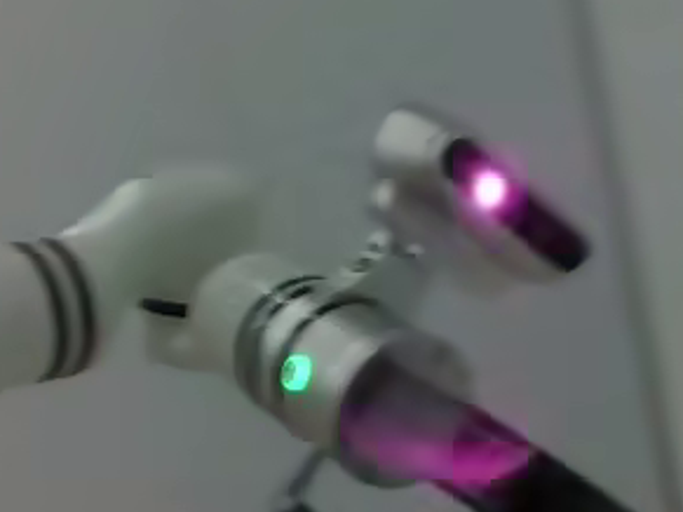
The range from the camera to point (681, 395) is 1.253 meters.
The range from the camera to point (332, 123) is 1.211 meters.
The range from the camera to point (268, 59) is 1.206 meters.
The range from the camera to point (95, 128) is 1.206 meters.
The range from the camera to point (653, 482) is 1.268 meters.
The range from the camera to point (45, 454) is 1.219 meters.
